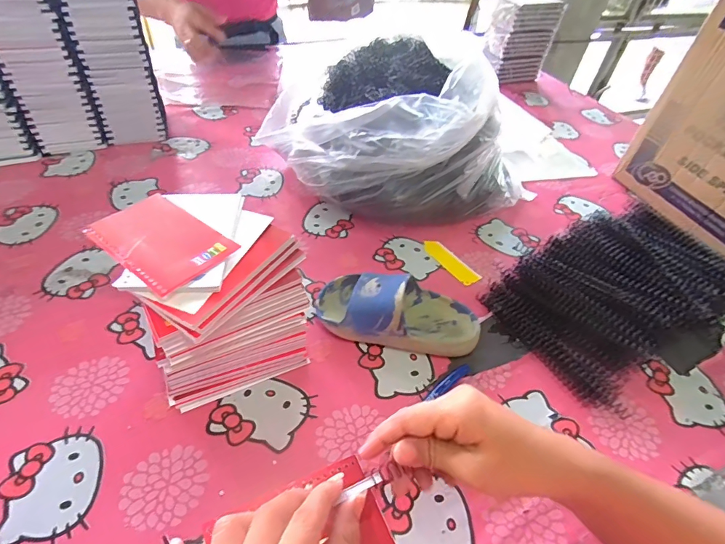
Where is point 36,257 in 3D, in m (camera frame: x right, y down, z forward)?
(-0.401, -0.018, 0.488)

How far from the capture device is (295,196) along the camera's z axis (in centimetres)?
62.7

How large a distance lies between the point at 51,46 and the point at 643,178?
0.921 m

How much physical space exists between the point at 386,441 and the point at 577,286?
0.319m

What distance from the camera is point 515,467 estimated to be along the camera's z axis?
25.4cm

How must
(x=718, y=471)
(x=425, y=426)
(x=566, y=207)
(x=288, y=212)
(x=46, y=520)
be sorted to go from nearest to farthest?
(x=425, y=426)
(x=46, y=520)
(x=718, y=471)
(x=288, y=212)
(x=566, y=207)

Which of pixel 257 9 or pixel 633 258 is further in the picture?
pixel 257 9

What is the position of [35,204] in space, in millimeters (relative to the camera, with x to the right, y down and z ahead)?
(-460, -95, 557)

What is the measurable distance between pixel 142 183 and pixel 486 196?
1.693 ft

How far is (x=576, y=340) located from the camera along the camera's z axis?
0.461 m

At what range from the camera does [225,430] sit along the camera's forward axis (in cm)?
36.6

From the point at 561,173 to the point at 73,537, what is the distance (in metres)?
0.884

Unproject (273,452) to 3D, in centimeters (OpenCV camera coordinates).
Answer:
(-8.0, 16.1, 36.0)

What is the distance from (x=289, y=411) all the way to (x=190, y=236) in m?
0.188

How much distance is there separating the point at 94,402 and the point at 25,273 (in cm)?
21.2

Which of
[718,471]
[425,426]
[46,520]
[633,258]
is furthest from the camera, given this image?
[633,258]

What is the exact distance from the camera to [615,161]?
0.766m

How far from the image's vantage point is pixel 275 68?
986 millimetres

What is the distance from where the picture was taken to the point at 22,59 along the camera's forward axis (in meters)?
0.544

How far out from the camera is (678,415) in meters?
0.420

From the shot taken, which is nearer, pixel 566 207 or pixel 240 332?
pixel 240 332

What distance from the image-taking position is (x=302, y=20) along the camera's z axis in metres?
1.681

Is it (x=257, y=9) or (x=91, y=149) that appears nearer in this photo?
(x=91, y=149)
